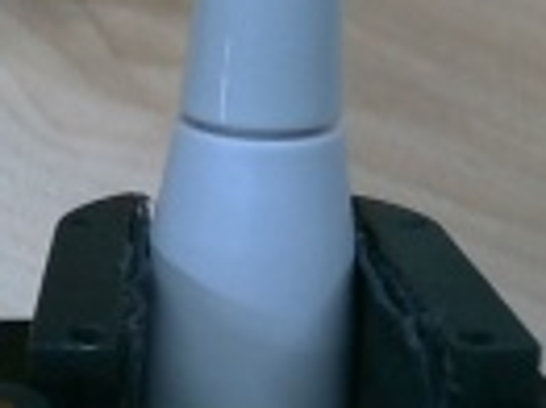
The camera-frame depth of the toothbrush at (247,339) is 8.9 centimetres.
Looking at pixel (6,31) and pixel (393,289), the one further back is pixel (6,31).
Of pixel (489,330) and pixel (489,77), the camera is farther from pixel (489,77).
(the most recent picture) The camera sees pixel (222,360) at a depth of 8.9 centimetres.
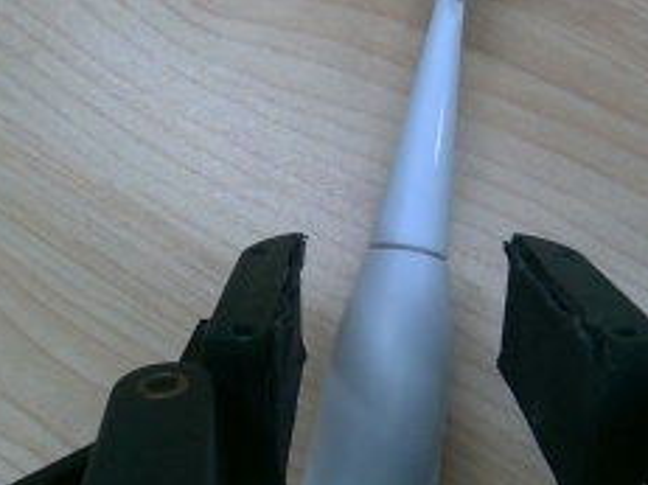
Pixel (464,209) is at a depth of 13.4 centimetres.
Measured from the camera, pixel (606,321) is 7.1 centimetres away.
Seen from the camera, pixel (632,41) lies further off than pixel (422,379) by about 2.5 centimetres.
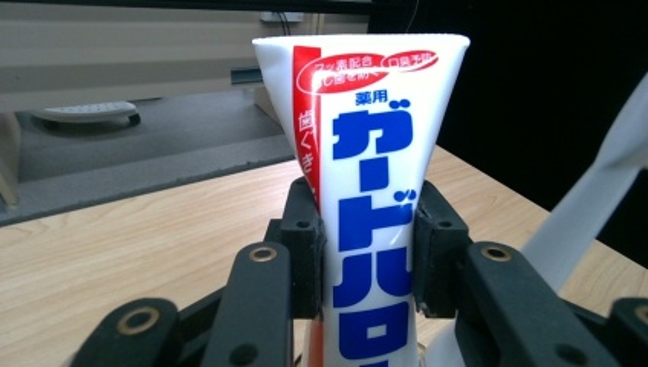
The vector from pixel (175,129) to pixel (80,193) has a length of 54.7 centimetres.
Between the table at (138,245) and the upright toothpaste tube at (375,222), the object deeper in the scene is the table.
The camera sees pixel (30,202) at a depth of 109.6 centimetres.
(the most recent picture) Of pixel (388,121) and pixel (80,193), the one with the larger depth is pixel (80,193).
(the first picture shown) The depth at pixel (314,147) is 8.8 centimetres.
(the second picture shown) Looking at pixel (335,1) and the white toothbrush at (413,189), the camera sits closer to the white toothbrush at (413,189).
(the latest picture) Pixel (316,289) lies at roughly 8.0 centimetres from the camera.
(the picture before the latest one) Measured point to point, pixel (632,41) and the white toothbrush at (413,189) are 6.5 centimetres apart.
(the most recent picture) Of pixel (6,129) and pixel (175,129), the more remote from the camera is pixel (175,129).
